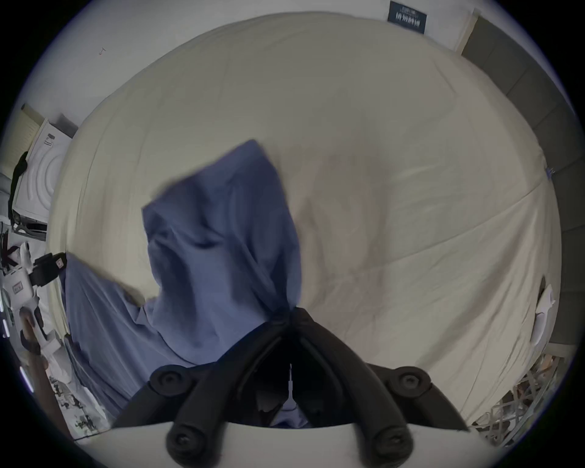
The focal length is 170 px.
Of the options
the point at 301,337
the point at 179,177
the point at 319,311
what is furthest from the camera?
the point at 179,177

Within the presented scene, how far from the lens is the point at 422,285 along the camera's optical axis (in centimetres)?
10.3

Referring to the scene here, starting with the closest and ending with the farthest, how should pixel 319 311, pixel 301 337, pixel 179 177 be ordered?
pixel 301 337 → pixel 319 311 → pixel 179 177

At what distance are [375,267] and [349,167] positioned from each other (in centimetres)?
7.4

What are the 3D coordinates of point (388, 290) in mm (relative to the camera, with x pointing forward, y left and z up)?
(105, -67, -39)

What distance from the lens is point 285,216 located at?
0.373 ft

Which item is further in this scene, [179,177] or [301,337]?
[179,177]

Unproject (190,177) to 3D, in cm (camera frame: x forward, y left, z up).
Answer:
(12.1, 8.3, 4.6)

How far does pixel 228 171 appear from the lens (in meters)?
0.117

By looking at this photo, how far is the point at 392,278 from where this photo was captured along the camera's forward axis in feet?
0.347

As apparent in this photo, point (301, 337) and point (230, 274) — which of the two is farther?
point (230, 274)

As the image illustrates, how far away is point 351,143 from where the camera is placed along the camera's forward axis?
122mm

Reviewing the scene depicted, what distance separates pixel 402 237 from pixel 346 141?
8.6 cm

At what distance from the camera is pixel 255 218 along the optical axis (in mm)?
115

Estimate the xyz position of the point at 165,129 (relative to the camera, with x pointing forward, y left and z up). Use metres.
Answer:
(0.142, 0.149, 0.123)

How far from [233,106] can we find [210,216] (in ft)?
0.386

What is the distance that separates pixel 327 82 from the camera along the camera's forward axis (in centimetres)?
13.6

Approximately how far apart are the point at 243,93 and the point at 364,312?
0.229 meters

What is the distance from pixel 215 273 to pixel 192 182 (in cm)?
7.4

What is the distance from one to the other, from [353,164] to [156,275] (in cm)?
18.5

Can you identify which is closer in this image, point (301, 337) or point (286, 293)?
point (301, 337)

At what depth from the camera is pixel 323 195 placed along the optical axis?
117 millimetres

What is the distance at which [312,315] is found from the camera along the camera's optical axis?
0.105m
